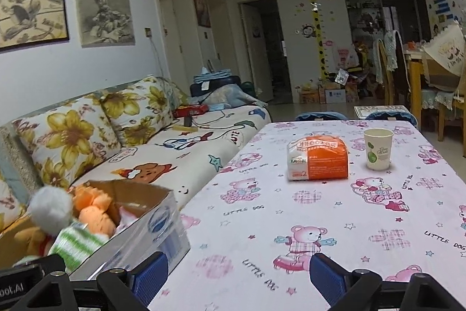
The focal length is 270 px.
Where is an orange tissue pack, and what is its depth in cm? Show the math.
Position in the image: (318, 160)
Edges: (316, 135), (318, 180)
Apparent size = √((318 - 316)² + (180 - 135)²) = 45 px
True size ≈ 8.7 cm
Distance from the camera = focal length × true size / apparent size = 270 × 8.7 / 45 = 52.2 cm
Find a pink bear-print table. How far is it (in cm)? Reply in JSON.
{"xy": [401, 252], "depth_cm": 28.5}
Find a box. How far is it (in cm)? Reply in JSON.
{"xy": [151, 223], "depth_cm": 29.7}
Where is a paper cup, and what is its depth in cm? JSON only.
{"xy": [377, 149], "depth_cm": 47.9}
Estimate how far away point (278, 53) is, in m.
4.369
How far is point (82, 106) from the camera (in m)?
1.036
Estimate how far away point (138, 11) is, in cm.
165.6
